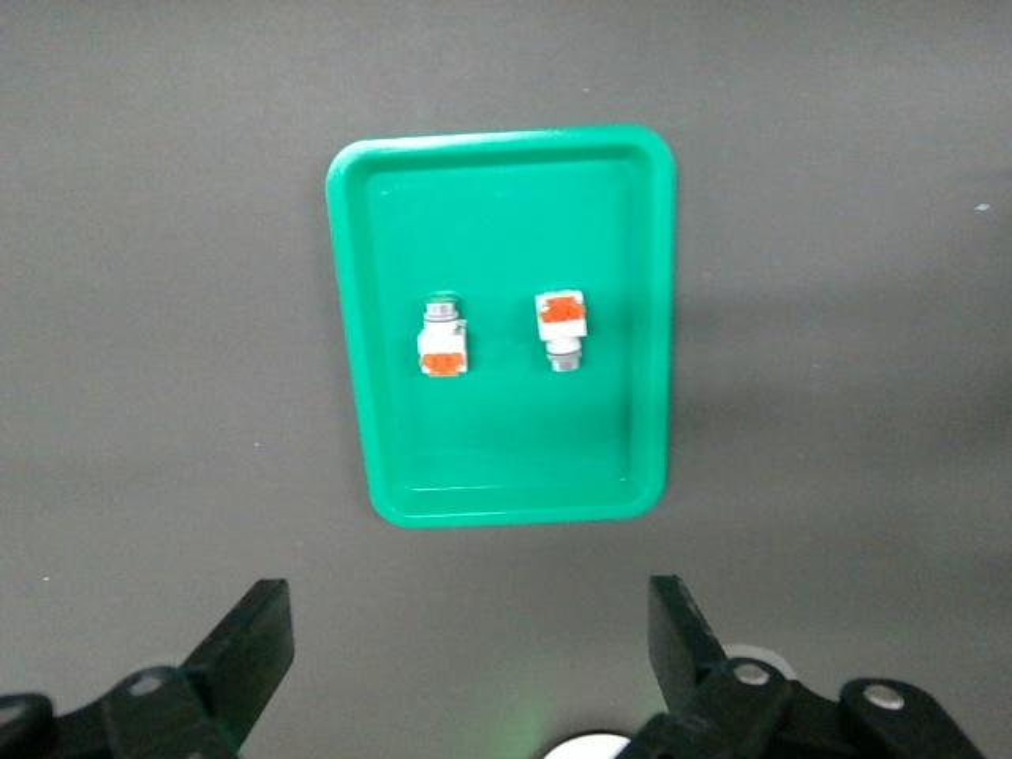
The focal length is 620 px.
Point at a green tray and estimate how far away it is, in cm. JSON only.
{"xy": [497, 220], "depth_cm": 49.6}
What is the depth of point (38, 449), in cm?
56.4
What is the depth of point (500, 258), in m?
0.506
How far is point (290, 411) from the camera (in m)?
0.552
